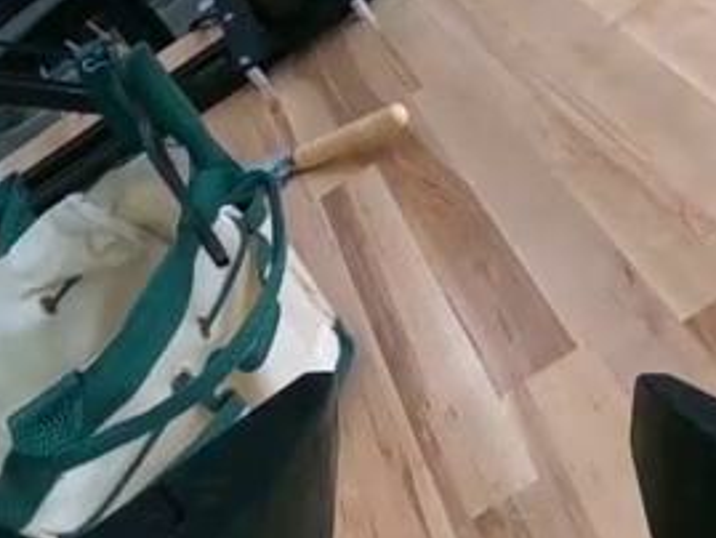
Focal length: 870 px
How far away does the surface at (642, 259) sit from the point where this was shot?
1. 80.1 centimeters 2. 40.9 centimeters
2
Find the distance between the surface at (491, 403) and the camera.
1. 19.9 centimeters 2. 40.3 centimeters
2
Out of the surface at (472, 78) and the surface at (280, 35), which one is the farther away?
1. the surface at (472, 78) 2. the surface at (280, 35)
2
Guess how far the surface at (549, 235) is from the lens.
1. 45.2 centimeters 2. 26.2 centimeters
1
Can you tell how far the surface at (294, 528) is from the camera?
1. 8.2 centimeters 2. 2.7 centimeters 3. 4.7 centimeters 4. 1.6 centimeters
1
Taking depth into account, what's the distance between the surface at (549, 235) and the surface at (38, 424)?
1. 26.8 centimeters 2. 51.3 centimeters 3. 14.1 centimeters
1
